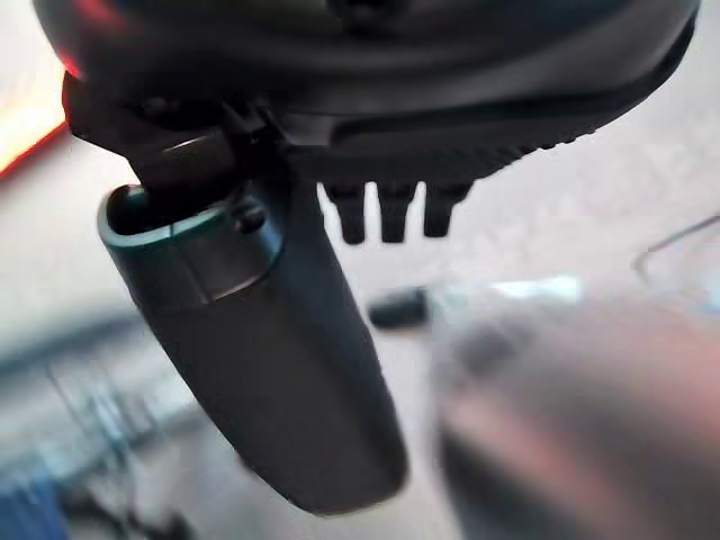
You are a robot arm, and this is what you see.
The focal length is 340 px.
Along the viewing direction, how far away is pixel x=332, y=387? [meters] 0.078 meters
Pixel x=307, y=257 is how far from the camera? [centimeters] 6.0 centimeters
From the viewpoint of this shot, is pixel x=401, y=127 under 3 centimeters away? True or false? false
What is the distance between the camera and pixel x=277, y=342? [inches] 2.4 inches
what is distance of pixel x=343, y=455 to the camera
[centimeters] 9.1 centimeters
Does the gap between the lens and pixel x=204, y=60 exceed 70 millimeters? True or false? false
